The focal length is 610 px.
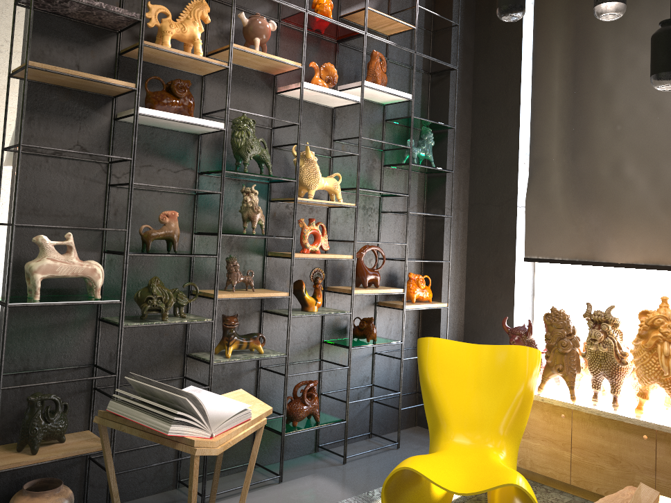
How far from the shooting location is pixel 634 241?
12.8 ft

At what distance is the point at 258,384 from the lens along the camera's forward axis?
378 cm

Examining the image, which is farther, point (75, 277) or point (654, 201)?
point (654, 201)

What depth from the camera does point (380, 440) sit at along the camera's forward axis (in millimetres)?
4436

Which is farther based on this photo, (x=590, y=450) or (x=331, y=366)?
(x=331, y=366)

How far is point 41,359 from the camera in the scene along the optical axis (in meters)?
2.93

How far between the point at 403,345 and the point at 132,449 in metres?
1.85

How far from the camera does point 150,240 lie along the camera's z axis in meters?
3.07

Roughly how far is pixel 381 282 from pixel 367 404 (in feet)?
2.83

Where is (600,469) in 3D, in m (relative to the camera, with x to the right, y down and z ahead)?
(1.45, 1.19, 3.46)

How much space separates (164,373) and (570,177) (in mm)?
2951

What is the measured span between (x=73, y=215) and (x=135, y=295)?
1.62 feet

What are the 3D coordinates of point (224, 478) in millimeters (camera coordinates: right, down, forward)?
(-632, 1292, 3627)

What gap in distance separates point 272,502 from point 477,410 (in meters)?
1.18

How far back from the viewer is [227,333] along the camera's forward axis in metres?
3.40

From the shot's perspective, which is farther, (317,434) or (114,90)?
(317,434)

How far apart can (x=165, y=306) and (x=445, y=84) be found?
2808mm

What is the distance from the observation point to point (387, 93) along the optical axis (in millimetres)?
4093

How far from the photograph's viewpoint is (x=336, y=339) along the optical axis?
417cm

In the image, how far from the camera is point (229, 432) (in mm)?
2681

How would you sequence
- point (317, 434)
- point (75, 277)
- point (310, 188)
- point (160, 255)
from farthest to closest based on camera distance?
point (317, 434) → point (310, 188) → point (160, 255) → point (75, 277)

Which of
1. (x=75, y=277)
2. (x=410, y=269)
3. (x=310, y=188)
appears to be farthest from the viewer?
(x=410, y=269)

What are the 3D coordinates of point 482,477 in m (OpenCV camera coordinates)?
(0.65, 0.99, 2.78)
